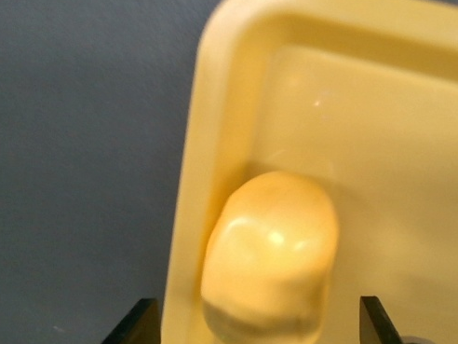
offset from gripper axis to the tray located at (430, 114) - 79 mm to the right, then 95 mm up
